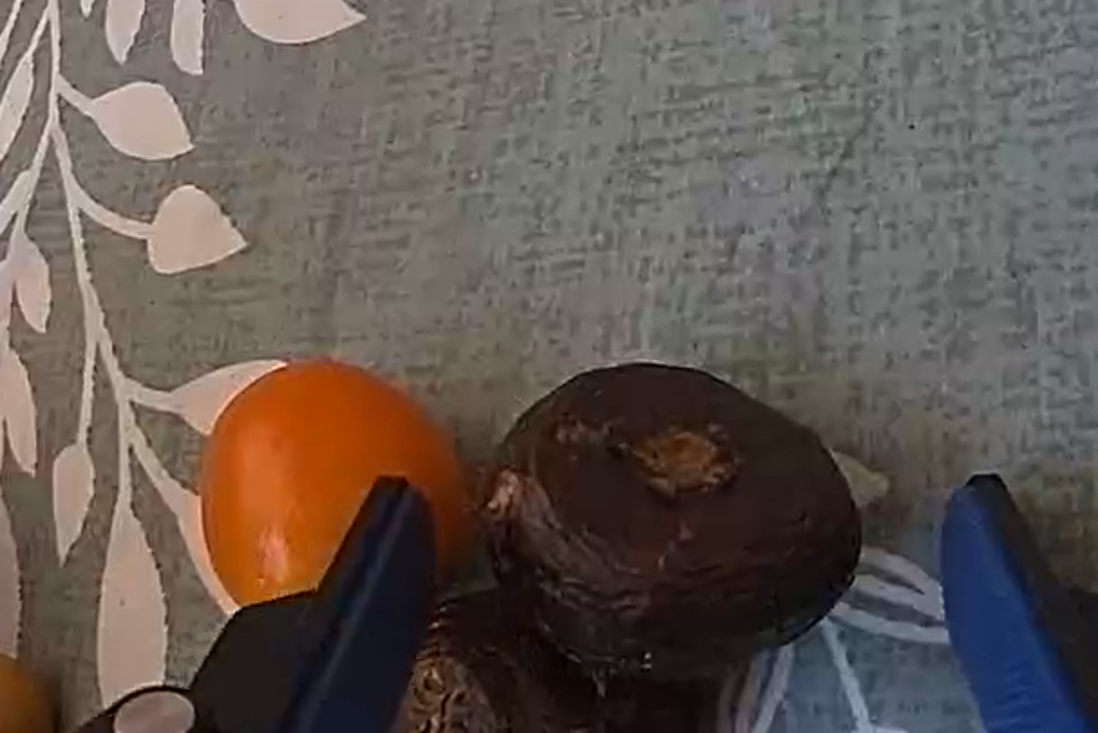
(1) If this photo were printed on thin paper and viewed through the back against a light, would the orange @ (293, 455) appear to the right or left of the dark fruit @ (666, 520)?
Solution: right
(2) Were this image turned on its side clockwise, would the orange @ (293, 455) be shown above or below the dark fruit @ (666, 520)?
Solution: above
